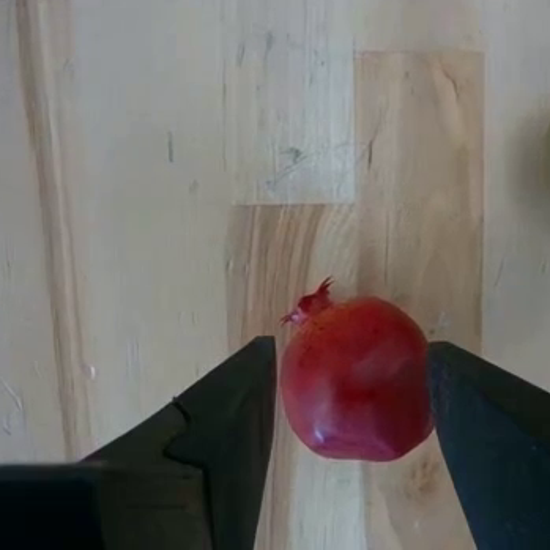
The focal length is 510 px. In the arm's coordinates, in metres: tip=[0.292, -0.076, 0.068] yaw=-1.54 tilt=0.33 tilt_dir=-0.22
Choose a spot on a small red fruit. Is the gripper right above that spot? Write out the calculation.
Small red fruit: at (353, 360)
Spot straight below the gripper: (338, 341)
Offset right in the image: about 0.004 m
Offset up in the image: about -0.004 m
Image right, in the arm's axes = (cos(yaw), sin(yaw)) = (cos(-1.54), sin(-1.54)) = (0.031, -1.000)
Image up, in the arm's axes = (-sin(yaw), cos(yaw)) = (1.000, 0.031)
Move = offset right * image right + offset up * image up = 0.004 * (0.031, -1.000) + (-0.004) * (1.000, 0.031) = (-0.004, -0.004) m
Goal = tip + move = (0.292, -0.076) + (-0.004, -0.004) = (0.288, -0.080) m
Length of the move = sqrt((-0.004)^2 + (-0.004)^2) = 0.006 m
Lined up (within 0.02 m)? 0.006 < 0.02, so yes
